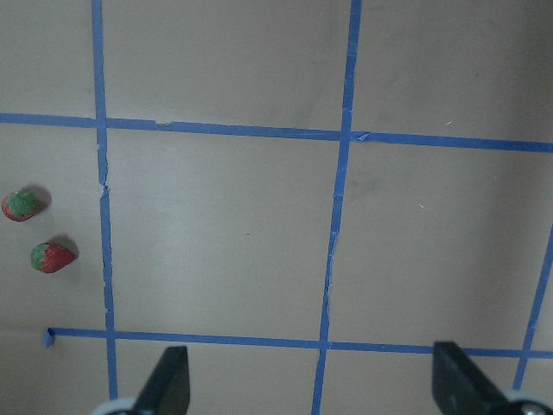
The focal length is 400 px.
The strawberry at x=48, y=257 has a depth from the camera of 0.40 metres.
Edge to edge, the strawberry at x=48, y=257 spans 0.03 metres.
